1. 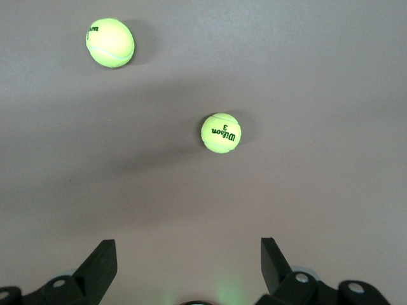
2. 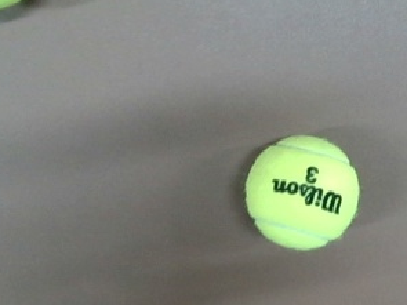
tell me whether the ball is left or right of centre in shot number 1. left
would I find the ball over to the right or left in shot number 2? right
